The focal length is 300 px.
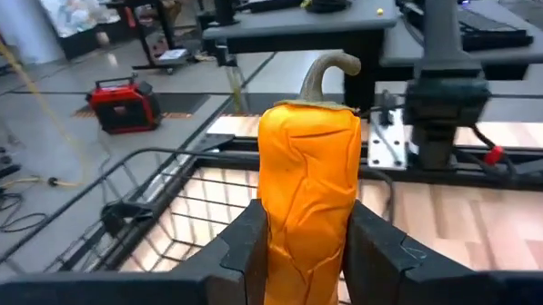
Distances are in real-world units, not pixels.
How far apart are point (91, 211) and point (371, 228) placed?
2.07 meters

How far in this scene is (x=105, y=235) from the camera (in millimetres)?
402

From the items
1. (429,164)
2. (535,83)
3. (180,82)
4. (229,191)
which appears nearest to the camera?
(429,164)

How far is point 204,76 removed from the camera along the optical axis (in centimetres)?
340.1

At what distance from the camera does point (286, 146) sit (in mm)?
88

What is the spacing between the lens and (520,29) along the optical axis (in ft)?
1.94

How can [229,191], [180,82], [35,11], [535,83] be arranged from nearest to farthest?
[229,191], [535,83], [180,82], [35,11]

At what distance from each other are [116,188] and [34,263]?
0.59 metres

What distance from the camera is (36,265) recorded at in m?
1.48

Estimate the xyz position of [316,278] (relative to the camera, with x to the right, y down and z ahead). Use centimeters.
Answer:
(1.4, 3.9, 9.0)

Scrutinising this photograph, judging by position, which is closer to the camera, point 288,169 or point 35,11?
point 288,169

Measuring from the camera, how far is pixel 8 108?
356.8cm

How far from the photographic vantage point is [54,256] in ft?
4.99

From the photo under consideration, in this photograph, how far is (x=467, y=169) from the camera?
0.39 meters

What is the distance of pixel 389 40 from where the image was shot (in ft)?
2.36

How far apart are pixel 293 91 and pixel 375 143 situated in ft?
7.81

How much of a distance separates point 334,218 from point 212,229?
0.32 m

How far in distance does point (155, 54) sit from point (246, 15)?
3479 mm

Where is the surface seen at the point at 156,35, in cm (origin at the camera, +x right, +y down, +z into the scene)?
(-156.5, -159.7, 407.4)

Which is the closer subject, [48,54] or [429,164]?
[429,164]

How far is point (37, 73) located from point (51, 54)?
520 millimetres

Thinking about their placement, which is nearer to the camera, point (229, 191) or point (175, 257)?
point (175, 257)

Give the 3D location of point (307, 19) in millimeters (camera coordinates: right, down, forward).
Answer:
(89, -323, 719)
